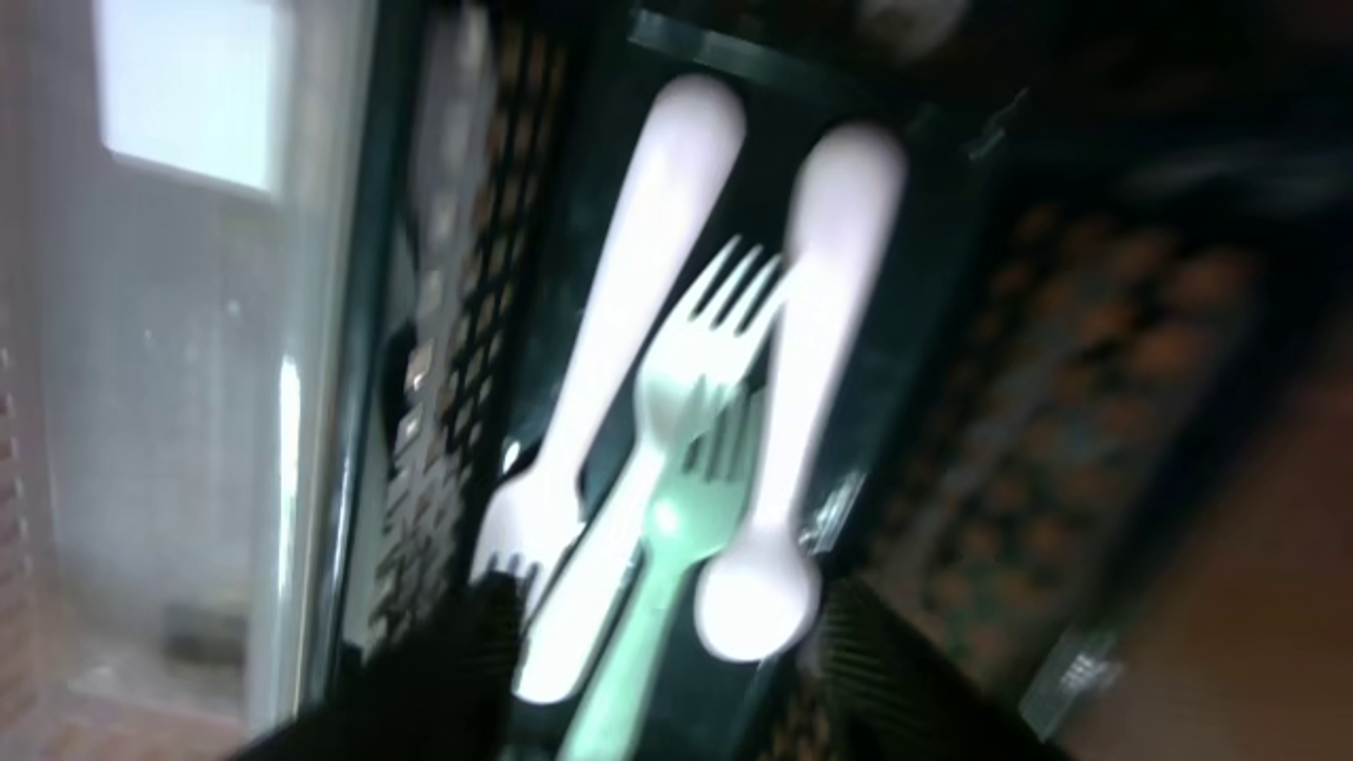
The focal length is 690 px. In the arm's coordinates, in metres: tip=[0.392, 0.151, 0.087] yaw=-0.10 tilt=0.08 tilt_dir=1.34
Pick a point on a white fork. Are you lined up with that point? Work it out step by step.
White fork: at (702, 351)
Where the gripper would land: (668, 394)
Gap right in the picture ≈ 0.009 m
Gap up in the picture ≈ 0.012 m
Picture right, in the arm's axes = (cos(yaw), sin(yaw)) = (cos(-0.10), sin(-0.10)) = (0.995, -0.100)
Picture up, in the arm's axes = (-sin(yaw), cos(yaw)) = (0.100, 0.995)
Move = gap right × picture right + gap up × picture up = 0.009 × (0.995, -0.100) + 0.012 × (0.100, 0.995) = (0.010, 0.011) m
Goal = tip + move = (0.392, 0.151) + (0.010, 0.011) = (0.402, 0.162) m
Length of the move = √(0.010² + 0.011²) = 0.015 m
Lined up (within 0.02 m)? 0.015 < 0.02, so yes
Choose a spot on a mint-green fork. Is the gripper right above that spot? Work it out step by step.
Mint-green fork: at (692, 516)
Where the gripper would land: (668, 394)
Gap right in the picture ≈ 0.007 m
Gap up in the picture ≈ -0.036 m
Picture right, in the arm's axes = (cos(yaw), sin(yaw)) = (cos(-0.10), sin(-0.10)) = (0.995, -0.100)
Picture up, in the arm's axes = (-sin(yaw), cos(yaw)) = (0.100, 0.995)
Move = gap right × picture right + gap up × picture up = 0.007 × (0.995, -0.100) + (-0.036) × (0.100, 0.995) = (0.003, -0.037) m
Goal = tip + move = (0.392, 0.151) + (0.003, -0.037) = (0.395, 0.114) m
Length of the move = √(0.003² + (-0.037)²) = 0.037 m
Lined up (within 0.02 m)? 0.037 ≥ 0.02, so no
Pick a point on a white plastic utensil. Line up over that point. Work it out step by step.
White plastic utensil: at (757, 582)
Where the gripper would land: (668, 394)
Gap right in the picture ≈ 0.026 m
Gap up in the picture ≈ -0.059 m
Picture right, in the arm's axes = (cos(yaw), sin(yaw)) = (cos(-0.10), sin(-0.10)) = (0.995, -0.100)
Picture up, in the arm's axes = (-sin(yaw), cos(yaw)) = (0.100, 0.995)
Move = gap right × picture right + gap up × picture up = 0.026 × (0.995, -0.100) + (-0.059) × (0.100, 0.995) = (0.020, -0.061) m
Goal = tip + move = (0.392, 0.151) + (0.020, -0.061) = (0.412, 0.090) m
Length of the move = √(0.020² + (-0.061)²) = 0.064 m
Lined up already (within 0.02 m)? 0.064 ≥ 0.02, so no
